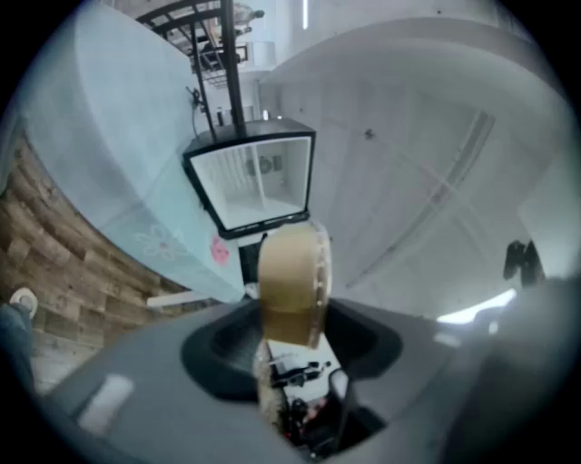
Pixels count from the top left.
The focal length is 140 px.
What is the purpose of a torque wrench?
A torque wrench is used to tighten a fastener to a specified torque.
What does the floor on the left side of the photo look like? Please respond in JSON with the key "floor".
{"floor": "brown wood-look planks"}
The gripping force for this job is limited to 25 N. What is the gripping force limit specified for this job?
The gripping force limit for this job is 25 N.
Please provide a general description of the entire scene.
The photo is a wide, circular fisheye view of an indoor space, with a dark gripper in the foreground and a tan object near the center. Behind it is an open-looking, white-lined compartment with a dark frame, next to a pale blue surface bearing flower-like decorations. A wood-look floor appears on the left, and a pale grey expanse fills much of the right side.
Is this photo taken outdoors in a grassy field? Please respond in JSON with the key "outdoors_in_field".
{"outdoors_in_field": "no"}
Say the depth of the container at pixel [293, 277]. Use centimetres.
8.5
